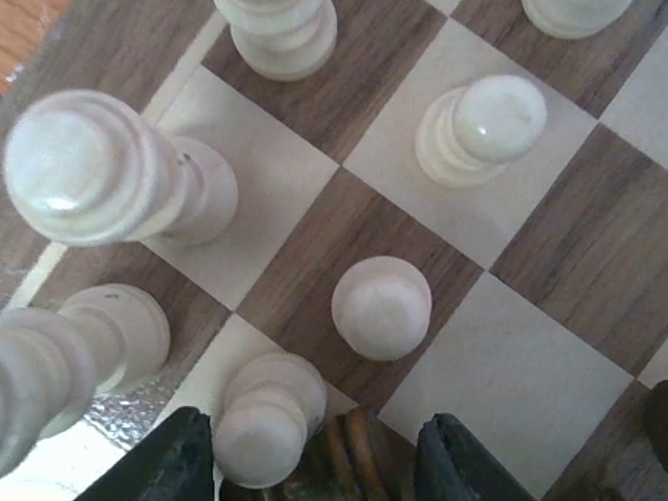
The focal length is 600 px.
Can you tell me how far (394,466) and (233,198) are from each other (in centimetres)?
5.2

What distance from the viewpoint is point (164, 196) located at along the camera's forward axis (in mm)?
64

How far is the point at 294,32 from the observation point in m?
0.086

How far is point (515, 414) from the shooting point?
0.101 meters

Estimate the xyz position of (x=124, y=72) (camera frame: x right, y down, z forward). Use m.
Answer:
(-0.036, -0.031, 0.101)

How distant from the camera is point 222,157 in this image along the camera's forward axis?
0.096 metres

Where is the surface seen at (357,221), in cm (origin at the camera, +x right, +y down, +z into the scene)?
(0.4, -0.5, 10.1)

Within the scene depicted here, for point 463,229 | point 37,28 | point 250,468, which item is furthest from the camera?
point 37,28

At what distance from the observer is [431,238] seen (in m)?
0.100

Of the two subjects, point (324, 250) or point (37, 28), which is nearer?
point (324, 250)

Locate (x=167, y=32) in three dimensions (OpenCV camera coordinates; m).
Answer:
(-0.028, -0.037, 0.100)

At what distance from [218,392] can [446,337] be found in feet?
0.130

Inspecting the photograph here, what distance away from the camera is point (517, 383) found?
101 millimetres

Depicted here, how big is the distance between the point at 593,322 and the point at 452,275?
2.4 cm

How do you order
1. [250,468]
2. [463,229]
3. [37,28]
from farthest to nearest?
[37,28] → [463,229] → [250,468]

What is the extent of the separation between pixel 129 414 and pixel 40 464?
18mm

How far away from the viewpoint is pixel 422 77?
10.0cm

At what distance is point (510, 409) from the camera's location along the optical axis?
101mm

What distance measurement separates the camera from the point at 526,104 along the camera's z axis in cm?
7.3

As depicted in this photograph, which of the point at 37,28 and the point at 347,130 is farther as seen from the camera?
the point at 37,28

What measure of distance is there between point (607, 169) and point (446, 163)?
29 mm

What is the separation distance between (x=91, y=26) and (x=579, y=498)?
4.51 inches

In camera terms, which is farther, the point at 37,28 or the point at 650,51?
the point at 37,28
